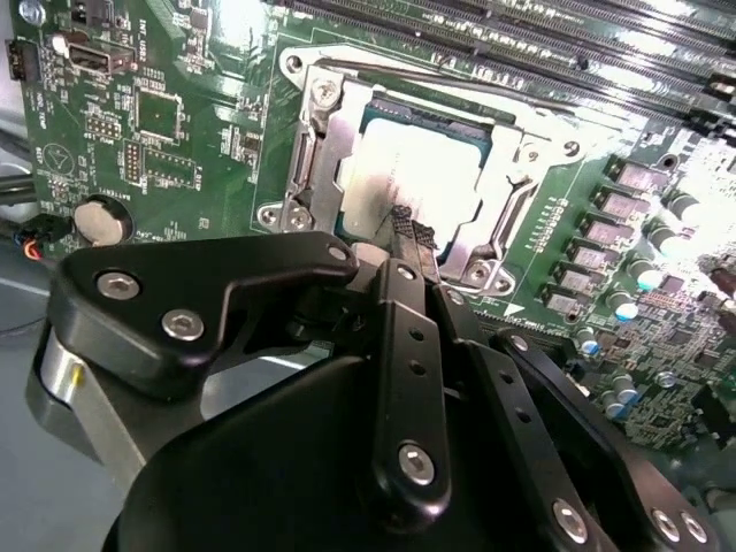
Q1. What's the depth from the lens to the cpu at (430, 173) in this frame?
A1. approximately 15.1 centimetres

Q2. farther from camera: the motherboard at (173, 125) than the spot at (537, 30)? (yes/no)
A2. yes

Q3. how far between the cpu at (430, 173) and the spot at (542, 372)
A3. approximately 7.4 centimetres

